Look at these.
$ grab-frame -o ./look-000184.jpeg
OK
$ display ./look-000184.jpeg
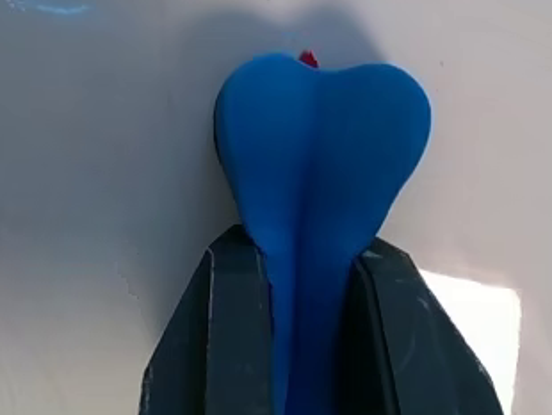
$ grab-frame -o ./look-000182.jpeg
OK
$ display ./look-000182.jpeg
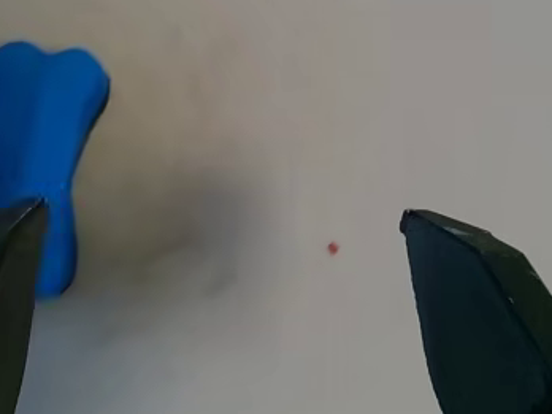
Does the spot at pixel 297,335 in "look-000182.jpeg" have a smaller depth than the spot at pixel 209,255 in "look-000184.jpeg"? No.
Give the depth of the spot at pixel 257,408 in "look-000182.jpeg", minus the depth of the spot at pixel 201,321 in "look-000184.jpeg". 3.9 in.
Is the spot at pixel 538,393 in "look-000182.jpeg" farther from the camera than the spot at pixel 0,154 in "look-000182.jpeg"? No.
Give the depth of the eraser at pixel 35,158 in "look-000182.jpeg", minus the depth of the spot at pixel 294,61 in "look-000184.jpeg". 2.8 in.
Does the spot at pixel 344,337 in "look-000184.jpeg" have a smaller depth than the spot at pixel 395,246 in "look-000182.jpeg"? Yes.
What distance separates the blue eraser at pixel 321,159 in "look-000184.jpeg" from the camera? 4.5 in.
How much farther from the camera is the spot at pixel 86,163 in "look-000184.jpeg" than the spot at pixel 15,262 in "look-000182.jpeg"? 1.2 in.
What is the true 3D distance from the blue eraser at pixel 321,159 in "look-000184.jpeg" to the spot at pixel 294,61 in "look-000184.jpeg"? 0.6 in.
